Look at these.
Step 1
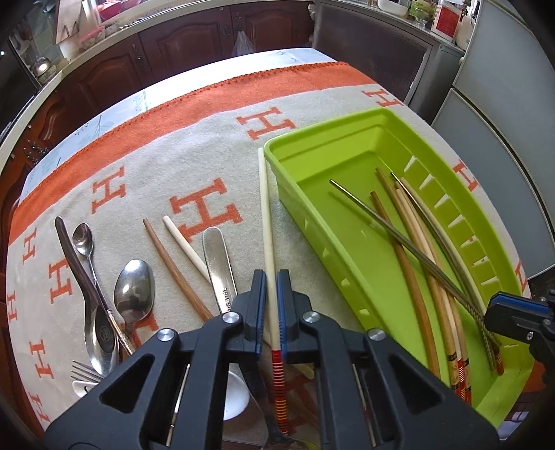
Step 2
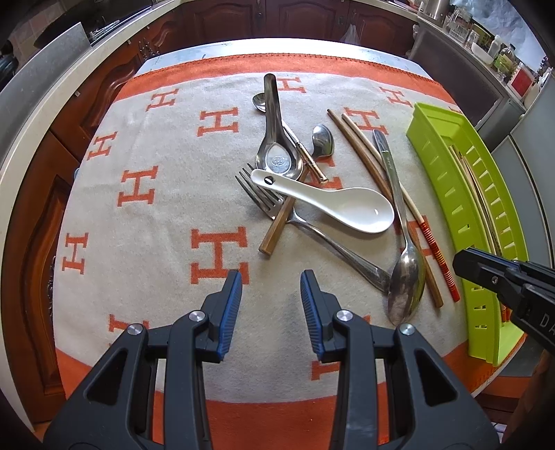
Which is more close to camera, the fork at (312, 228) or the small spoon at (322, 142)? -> The fork
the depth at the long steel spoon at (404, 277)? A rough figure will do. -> 14 cm
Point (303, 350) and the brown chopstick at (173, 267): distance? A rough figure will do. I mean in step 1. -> 10 cm
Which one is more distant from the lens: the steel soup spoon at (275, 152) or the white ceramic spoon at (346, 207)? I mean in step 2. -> The steel soup spoon
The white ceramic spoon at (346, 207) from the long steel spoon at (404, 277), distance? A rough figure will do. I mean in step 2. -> 7 cm
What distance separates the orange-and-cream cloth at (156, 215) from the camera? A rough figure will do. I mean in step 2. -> 17 cm
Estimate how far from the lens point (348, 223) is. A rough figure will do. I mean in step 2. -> 16 cm
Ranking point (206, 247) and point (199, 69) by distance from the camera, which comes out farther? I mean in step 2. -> Point (199, 69)
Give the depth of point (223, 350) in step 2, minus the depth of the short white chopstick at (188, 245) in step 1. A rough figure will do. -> -7 cm
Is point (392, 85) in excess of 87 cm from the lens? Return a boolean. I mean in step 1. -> False
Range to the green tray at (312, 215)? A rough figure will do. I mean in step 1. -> 10 cm
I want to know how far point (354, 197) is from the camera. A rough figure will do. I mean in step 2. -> 17 cm
